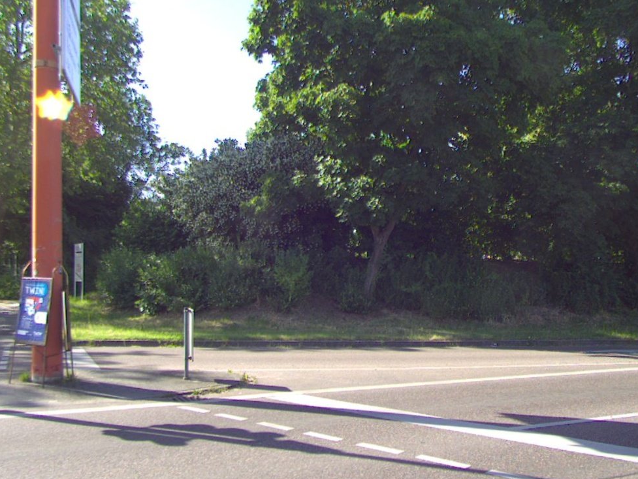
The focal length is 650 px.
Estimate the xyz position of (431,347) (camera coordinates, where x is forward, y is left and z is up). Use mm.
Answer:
(15005, -2622, -2431)

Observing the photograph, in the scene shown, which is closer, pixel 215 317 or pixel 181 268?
pixel 215 317

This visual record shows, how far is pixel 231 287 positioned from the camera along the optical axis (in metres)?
18.9

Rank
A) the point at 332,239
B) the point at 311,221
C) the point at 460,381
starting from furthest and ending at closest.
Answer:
the point at 332,239
the point at 311,221
the point at 460,381

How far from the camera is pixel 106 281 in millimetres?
22294

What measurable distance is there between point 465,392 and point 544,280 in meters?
14.1

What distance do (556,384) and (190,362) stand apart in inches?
250

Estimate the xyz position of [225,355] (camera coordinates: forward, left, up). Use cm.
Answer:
(1301, 190, -227)

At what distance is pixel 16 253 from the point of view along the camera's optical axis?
98.6ft

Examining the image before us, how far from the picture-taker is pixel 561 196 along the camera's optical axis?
19.2 m

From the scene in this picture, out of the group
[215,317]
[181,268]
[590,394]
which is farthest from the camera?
[181,268]

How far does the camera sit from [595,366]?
37.8 feet

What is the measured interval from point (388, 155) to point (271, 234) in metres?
6.03

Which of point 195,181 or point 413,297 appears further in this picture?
point 195,181

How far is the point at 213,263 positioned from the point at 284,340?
550cm

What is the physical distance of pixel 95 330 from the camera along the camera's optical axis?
16051 mm

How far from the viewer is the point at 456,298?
62.2 feet

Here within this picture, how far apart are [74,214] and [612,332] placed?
90.2ft

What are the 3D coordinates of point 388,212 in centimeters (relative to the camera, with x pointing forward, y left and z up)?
(1850, -195, 72)

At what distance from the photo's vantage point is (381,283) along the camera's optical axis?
20.2m

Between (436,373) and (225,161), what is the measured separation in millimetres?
12777

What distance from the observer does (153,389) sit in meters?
9.00
